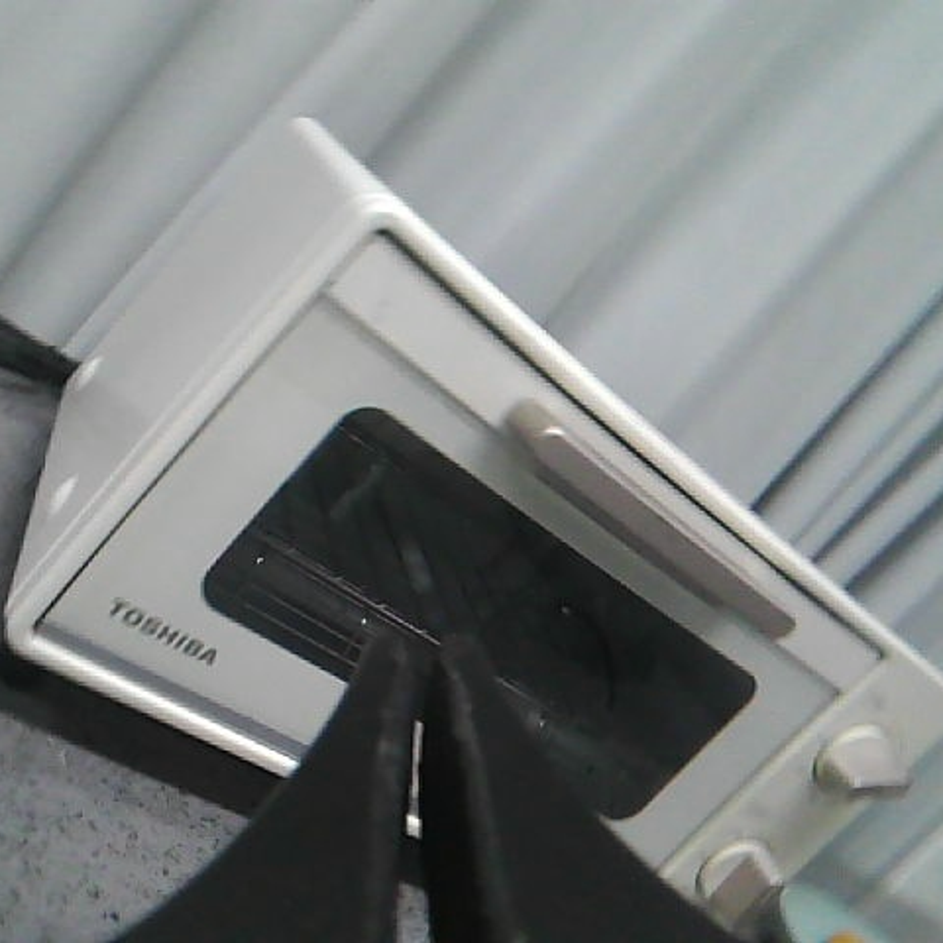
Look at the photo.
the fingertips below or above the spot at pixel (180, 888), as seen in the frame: Above
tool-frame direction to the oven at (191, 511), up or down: Down
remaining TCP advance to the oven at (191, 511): 0.183 meters
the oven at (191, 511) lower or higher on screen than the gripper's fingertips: Higher
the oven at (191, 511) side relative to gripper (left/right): Left
